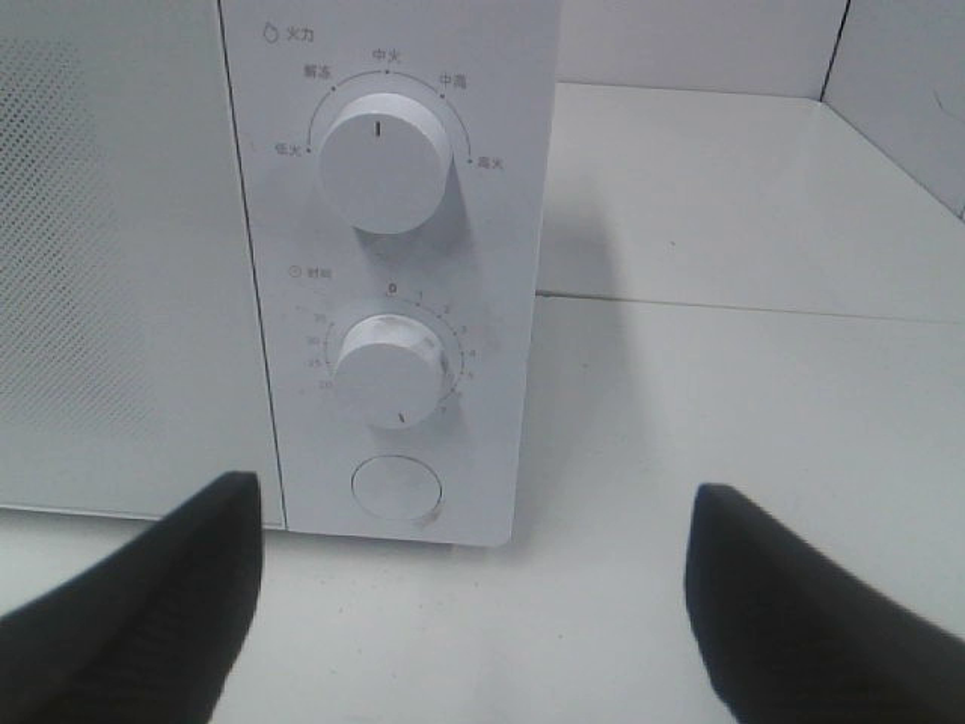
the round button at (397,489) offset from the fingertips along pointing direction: 15.3cm
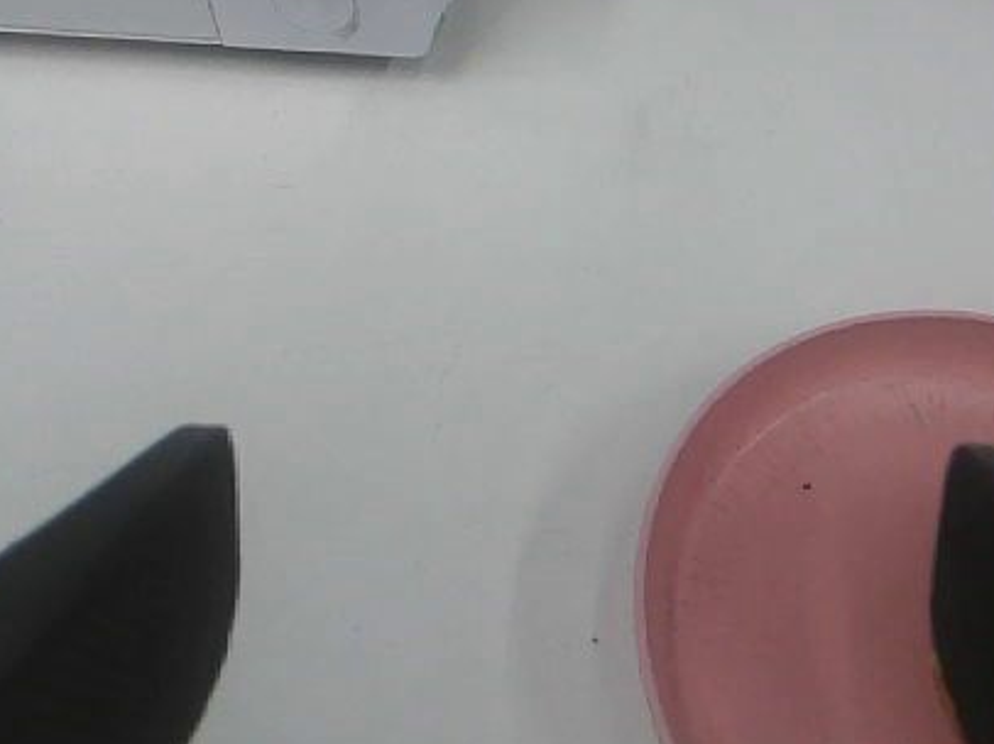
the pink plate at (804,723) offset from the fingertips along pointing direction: 16.1cm
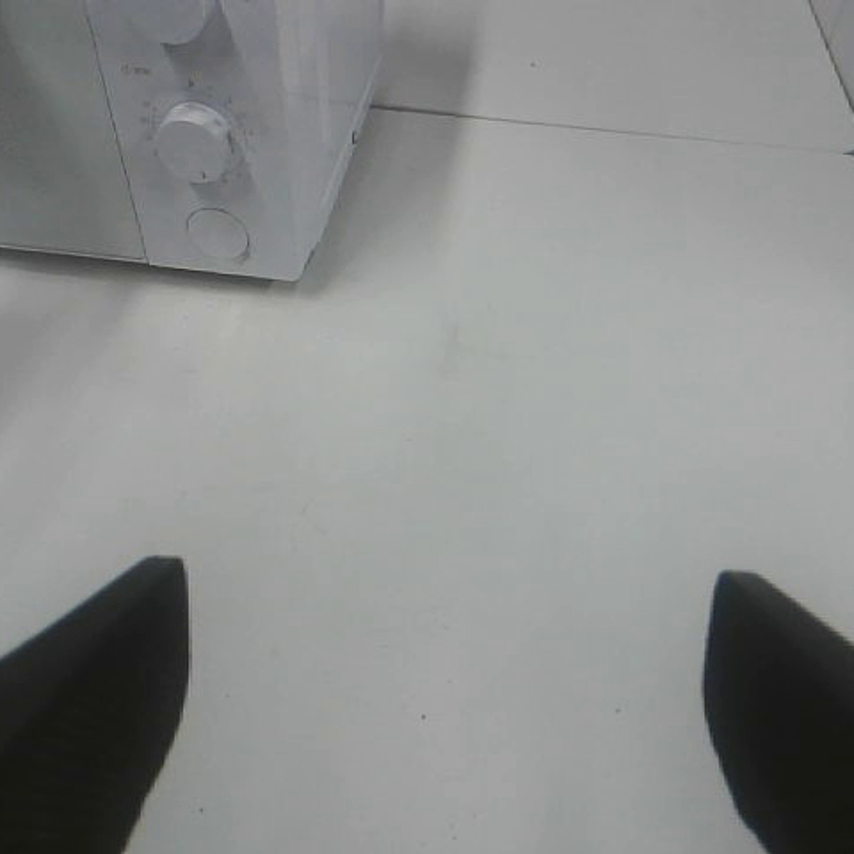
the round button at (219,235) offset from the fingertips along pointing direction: 40.9cm
